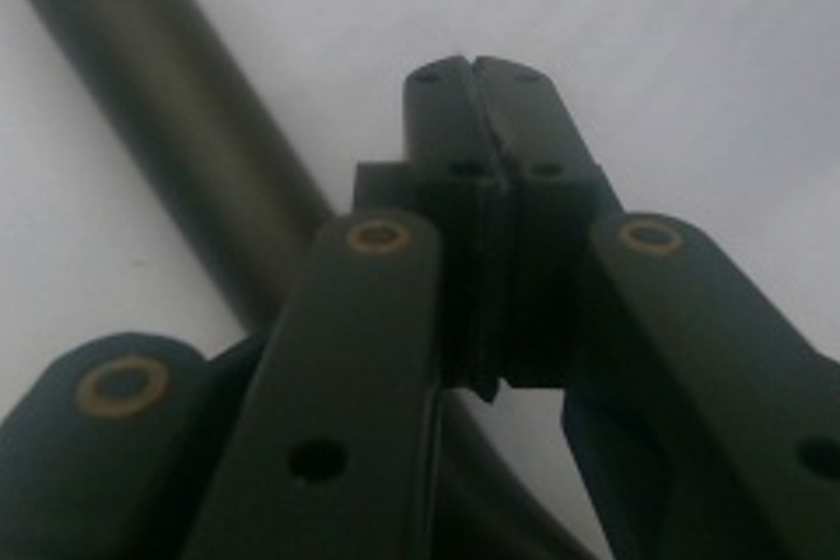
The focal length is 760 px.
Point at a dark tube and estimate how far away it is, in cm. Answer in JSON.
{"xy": [152, 68], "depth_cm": 9.8}
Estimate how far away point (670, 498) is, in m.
0.06
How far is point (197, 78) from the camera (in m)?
0.10
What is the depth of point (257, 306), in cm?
9.9
